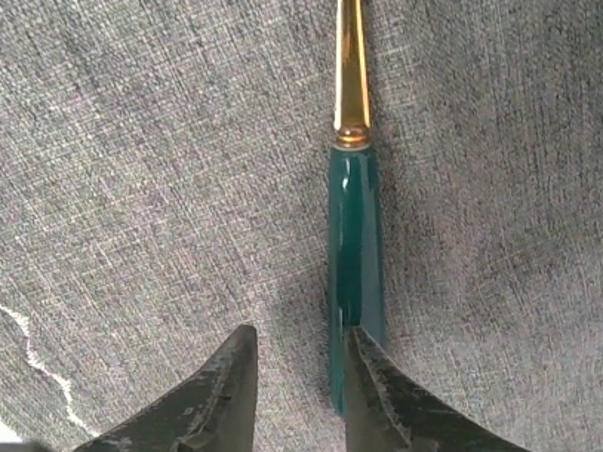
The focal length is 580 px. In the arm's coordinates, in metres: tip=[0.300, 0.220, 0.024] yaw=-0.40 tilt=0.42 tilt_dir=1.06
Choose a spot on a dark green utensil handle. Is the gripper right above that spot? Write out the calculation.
Dark green utensil handle: pixel (354, 249)
Where the gripper would land: (295, 306)
Offset right in the image ~ 0.014 m
Offset up in the image ~ 0.020 m
Image right, in the arm's axes = (cos(yaw), sin(yaw)) = (cos(-0.40), sin(-0.40)) = (0.921, -0.389)
Image up, in the arm's axes = (-sin(yaw), cos(yaw)) = (0.389, 0.921)
Move = offset right * image right + offset up * image up = 0.014 * (0.921, -0.389) + 0.020 * (0.389, 0.921) = (0.021, 0.013) m
Goal = tip + move = (0.300, 0.220) + (0.021, 0.013) = (0.321, 0.233) m
Distance to move = sqrt(0.021**2 + 0.013**2) = 0.025 m
Lined up (within 0.02 m)? 0.025 >= 0.02, so no
